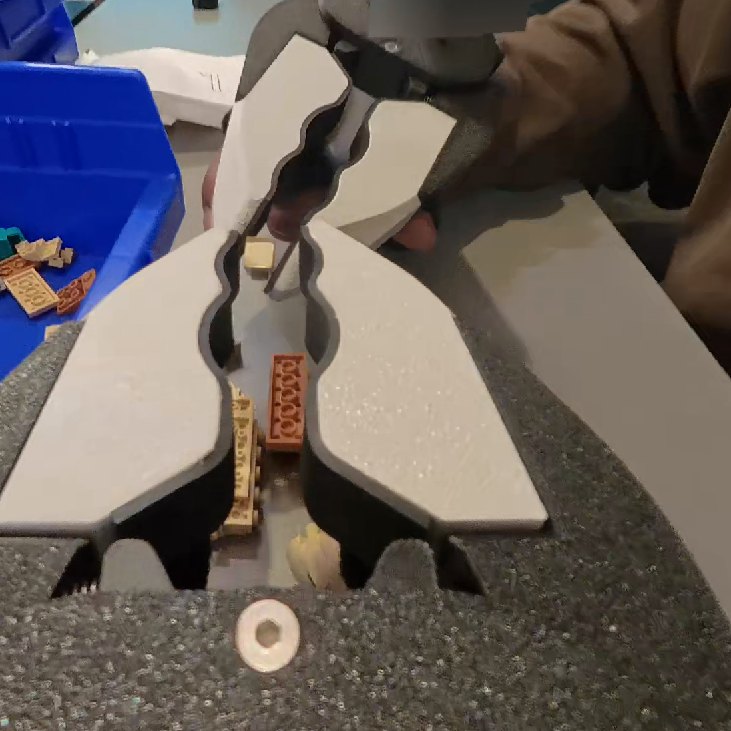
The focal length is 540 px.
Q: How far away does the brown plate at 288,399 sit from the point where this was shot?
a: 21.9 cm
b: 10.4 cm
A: a
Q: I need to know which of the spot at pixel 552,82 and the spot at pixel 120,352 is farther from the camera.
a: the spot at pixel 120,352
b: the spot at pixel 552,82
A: b
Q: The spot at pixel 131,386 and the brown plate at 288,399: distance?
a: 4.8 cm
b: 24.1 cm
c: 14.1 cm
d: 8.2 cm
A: c
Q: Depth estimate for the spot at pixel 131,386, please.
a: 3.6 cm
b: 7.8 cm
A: b
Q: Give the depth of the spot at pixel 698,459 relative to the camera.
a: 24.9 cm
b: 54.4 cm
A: a
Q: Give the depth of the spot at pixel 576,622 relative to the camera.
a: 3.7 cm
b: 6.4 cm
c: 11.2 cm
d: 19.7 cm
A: b
